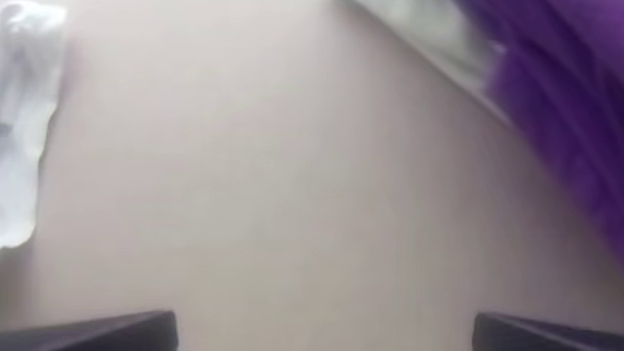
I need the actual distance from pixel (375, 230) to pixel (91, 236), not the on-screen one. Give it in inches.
6.3

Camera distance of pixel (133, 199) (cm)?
26.7

